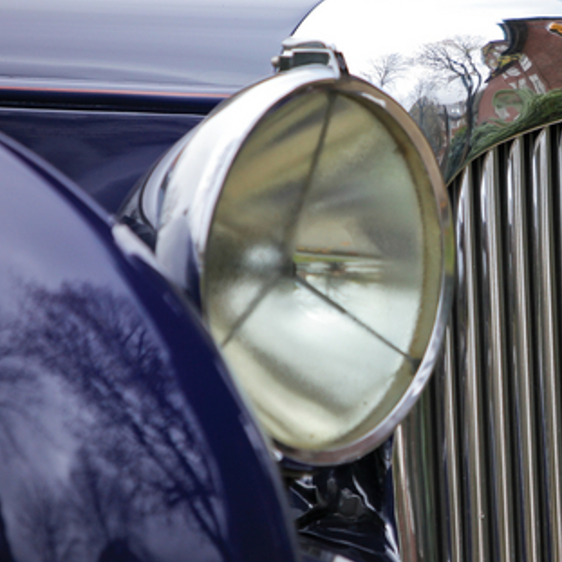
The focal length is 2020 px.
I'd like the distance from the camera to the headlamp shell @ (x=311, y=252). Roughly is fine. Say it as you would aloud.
one hundred thirty-five centimetres
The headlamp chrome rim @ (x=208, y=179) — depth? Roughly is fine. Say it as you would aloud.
one hundred twenty-seven centimetres
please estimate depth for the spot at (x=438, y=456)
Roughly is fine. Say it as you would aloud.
one hundred forty-four centimetres
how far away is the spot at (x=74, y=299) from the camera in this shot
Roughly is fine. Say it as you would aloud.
one hundred seventeen centimetres
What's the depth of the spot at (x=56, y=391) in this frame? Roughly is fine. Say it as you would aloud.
one hundred fourteen centimetres
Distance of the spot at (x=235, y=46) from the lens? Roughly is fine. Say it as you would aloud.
one hundred fifty-six centimetres
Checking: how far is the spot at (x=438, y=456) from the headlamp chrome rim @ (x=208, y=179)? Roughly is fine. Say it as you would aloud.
twenty-nine centimetres
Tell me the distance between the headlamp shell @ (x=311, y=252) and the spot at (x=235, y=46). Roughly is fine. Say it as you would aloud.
twenty-eight centimetres
